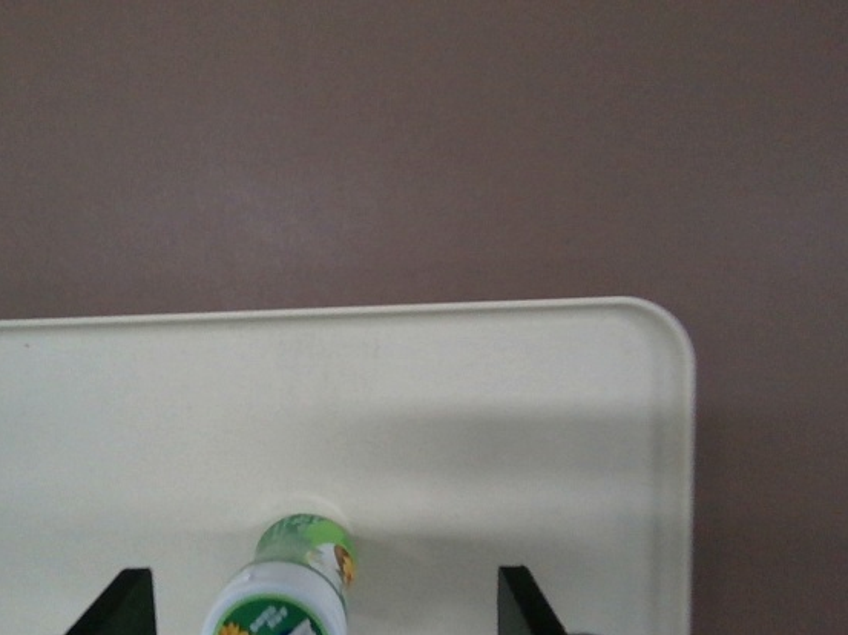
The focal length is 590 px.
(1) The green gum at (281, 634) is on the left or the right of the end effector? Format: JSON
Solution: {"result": "left"}
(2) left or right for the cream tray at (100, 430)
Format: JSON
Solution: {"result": "left"}
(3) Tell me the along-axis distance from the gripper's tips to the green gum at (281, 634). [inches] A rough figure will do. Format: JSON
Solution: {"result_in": 2}
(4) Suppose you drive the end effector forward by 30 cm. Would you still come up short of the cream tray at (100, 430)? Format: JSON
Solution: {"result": false}
